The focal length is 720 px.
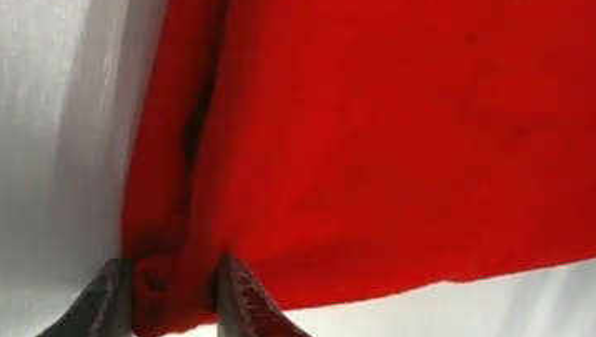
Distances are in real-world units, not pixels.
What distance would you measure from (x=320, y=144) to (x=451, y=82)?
0.043 metres

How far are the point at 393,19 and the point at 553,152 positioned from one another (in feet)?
0.292

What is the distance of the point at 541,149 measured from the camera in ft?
0.712

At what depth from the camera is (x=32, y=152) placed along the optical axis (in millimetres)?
119

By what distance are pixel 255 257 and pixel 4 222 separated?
0.054m

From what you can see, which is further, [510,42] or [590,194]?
[590,194]

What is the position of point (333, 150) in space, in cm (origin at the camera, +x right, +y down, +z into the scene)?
(0.7, -0.4, 15.7)

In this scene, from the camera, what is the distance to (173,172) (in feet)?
0.442

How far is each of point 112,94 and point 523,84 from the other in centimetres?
11.5

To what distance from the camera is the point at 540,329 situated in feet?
1.047

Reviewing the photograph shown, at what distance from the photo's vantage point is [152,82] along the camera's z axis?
127 mm

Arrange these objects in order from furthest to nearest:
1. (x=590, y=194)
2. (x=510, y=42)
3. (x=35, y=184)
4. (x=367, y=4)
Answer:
1. (x=590, y=194)
2. (x=510, y=42)
3. (x=367, y=4)
4. (x=35, y=184)

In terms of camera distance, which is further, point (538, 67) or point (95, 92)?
point (538, 67)

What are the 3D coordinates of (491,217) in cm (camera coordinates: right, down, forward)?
(5.4, 1.4, 21.7)

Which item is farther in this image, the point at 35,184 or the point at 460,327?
the point at 460,327

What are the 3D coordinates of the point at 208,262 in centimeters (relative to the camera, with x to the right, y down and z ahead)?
(-1.8, 1.9, 14.3)

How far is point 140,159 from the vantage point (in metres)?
0.132

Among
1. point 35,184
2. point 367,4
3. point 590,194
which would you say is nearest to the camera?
point 35,184

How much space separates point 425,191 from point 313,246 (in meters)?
0.037

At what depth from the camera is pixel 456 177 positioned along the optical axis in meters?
0.194

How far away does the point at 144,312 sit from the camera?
0.141 metres

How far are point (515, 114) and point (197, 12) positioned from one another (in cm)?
10.6

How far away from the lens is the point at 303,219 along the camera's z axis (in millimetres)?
159
